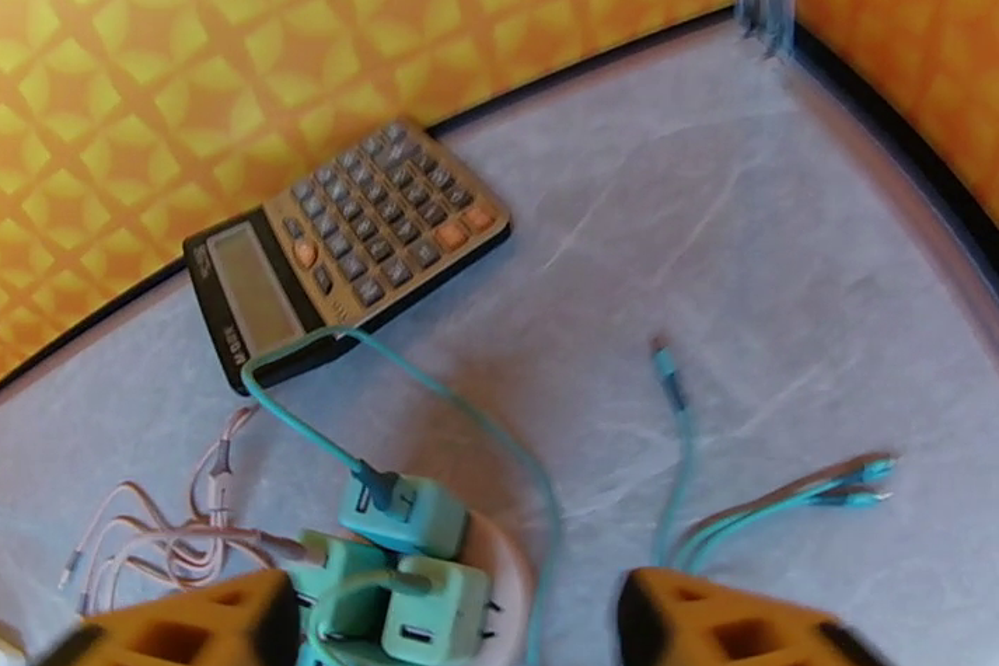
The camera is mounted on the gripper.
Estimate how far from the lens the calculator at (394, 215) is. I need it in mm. 358 millimetres
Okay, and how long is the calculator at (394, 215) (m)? 0.189 metres
